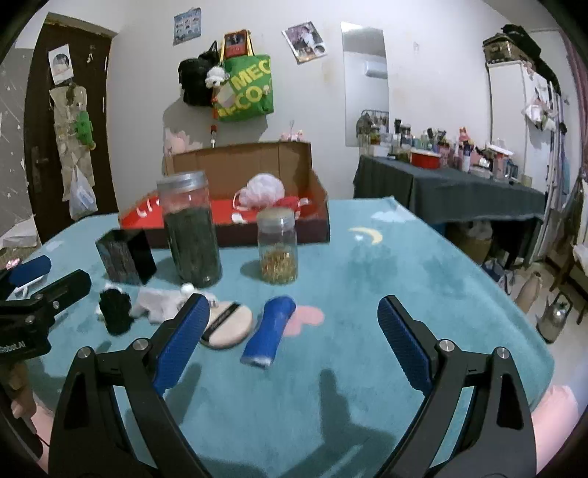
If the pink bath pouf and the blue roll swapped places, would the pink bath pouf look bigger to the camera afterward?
Yes.
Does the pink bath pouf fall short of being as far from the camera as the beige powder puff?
No.
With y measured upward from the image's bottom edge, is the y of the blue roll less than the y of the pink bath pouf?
Yes.
